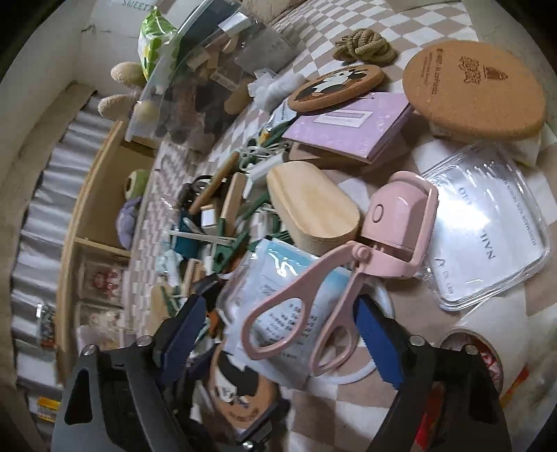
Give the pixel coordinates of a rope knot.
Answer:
[366,49]

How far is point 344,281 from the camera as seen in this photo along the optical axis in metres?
0.108

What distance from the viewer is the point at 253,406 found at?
0.139 meters

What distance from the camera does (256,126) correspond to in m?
0.290

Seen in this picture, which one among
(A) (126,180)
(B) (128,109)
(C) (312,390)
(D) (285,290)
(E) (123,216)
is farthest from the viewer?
(A) (126,180)

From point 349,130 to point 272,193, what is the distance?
0.228 ft

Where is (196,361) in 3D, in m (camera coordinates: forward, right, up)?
(0.197, -0.093, -0.136)

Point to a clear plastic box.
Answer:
(487, 236)

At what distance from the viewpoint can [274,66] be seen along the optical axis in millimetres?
303

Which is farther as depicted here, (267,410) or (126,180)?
(126,180)

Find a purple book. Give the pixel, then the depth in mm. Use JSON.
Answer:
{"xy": [352, 125], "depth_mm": 116}

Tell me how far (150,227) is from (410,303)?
28.11 inches

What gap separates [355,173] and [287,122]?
0.315 feet

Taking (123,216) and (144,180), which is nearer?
(123,216)

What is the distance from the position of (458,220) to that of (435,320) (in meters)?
0.052

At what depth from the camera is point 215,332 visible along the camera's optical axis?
0.213 metres

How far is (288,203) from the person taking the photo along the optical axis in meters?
0.129

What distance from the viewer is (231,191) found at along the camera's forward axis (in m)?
0.215

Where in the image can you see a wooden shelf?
[94, 195]

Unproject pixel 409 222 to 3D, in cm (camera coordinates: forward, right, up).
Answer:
(7.7, 5.3, 0.7)

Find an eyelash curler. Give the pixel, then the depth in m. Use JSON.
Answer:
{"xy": [306, 306], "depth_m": 0.099}

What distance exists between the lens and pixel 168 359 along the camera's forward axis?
63 millimetres

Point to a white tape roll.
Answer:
(487, 351)
